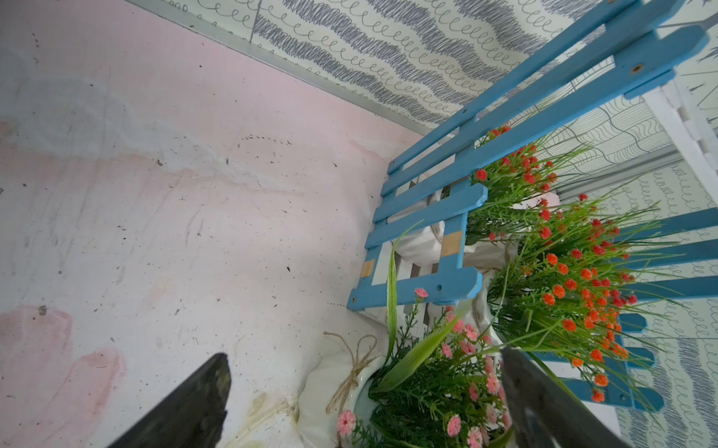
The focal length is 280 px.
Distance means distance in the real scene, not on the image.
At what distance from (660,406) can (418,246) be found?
0.937 ft

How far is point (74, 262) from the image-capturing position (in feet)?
0.70

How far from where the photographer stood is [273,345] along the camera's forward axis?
0.27m

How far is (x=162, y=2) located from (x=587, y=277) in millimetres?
513

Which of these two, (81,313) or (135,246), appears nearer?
(81,313)

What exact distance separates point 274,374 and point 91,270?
16.3cm

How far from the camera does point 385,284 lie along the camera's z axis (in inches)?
10.69

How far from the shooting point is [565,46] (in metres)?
0.21

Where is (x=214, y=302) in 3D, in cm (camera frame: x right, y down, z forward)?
(-12.6, 6.4, 25.2)

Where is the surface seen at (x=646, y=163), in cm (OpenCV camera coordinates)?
(64.8, -12.9, 60.1)

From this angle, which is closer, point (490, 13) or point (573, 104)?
point (573, 104)

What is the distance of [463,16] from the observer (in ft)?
1.06

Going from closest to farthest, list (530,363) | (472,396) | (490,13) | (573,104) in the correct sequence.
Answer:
(530,363) → (573,104) → (472,396) → (490,13)

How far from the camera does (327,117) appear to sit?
1.231ft

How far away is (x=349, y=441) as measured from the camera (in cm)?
21.3

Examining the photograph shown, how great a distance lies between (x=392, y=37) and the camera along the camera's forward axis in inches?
13.81

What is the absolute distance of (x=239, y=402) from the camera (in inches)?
9.58

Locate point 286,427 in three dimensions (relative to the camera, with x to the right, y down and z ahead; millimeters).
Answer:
(-64, 167, 256)

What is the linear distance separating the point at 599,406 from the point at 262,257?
0.68 metres

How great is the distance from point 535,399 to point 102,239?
293 millimetres

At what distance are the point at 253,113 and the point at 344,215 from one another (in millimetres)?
154

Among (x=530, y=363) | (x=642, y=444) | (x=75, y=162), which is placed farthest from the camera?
(x=642, y=444)

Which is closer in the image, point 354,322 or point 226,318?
point 226,318
